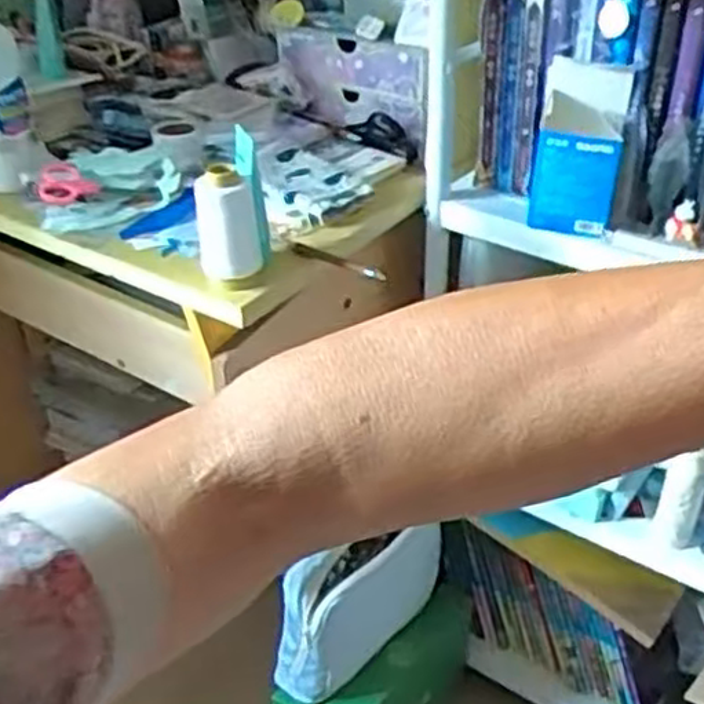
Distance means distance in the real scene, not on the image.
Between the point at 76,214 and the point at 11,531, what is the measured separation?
699 millimetres

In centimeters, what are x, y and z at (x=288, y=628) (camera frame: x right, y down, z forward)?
(-7.2, 31.4, 101.9)

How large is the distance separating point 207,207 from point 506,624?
760mm

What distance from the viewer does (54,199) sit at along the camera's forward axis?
91.9 cm

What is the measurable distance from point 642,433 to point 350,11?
34.44 inches

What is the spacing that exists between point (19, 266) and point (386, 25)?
19.02 inches

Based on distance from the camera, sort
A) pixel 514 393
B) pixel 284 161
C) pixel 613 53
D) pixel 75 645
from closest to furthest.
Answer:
1. pixel 75 645
2. pixel 514 393
3. pixel 613 53
4. pixel 284 161

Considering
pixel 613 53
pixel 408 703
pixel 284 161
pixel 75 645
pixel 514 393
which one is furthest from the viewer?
pixel 408 703

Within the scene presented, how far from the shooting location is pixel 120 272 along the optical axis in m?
0.837

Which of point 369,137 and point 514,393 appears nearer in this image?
point 514,393

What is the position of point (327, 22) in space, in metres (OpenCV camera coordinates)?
(-0.027, -0.368, 1.042)

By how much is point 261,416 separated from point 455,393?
0.065 metres

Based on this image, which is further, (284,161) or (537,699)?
(537,699)

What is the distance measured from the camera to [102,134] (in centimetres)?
104.1

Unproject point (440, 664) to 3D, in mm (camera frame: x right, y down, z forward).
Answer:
(119, 424, 1206)

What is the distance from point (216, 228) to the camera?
0.753m

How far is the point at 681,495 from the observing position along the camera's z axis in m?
0.932

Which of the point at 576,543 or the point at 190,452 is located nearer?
the point at 190,452

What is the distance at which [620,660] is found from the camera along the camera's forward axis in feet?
3.770

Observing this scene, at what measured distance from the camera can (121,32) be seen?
1.149m

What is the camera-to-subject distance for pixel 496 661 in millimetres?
1251

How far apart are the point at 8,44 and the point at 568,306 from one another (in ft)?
2.604

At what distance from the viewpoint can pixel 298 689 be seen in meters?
1.036
